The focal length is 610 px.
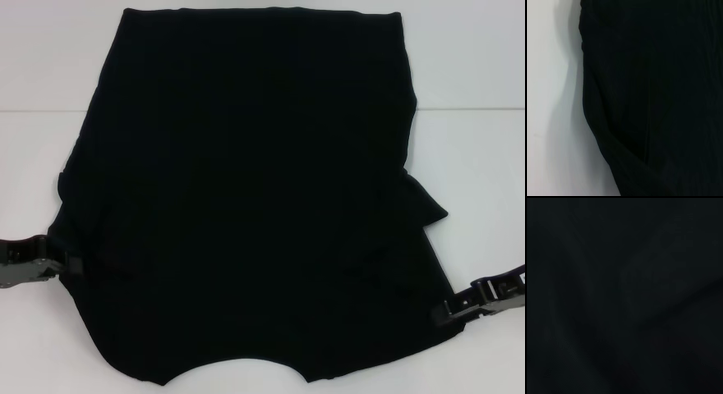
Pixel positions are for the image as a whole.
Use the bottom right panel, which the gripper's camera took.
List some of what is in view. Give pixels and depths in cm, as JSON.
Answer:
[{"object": "black shirt", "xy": [657, 322], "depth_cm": 25.5}]

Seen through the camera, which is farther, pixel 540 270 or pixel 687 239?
pixel 540 270

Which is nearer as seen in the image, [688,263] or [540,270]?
[688,263]

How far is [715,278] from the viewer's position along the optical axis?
240 millimetres

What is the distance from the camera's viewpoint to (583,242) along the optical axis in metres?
0.286

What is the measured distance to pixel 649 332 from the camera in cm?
25.6

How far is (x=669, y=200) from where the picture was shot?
261 millimetres

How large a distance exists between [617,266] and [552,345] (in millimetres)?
50

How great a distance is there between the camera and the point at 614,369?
264 millimetres

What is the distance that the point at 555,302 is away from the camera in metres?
0.291

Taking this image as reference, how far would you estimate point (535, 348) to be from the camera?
0.963 feet

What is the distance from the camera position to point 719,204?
9.66 inches

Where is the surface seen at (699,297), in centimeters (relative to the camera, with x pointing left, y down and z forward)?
(-3.0, 0.1, 24.5)

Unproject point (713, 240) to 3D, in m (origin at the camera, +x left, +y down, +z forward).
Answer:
(-0.036, -0.022, 0.244)

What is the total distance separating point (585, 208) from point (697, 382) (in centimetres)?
10.2

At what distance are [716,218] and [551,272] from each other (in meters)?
0.090

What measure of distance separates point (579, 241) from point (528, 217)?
0.038 metres
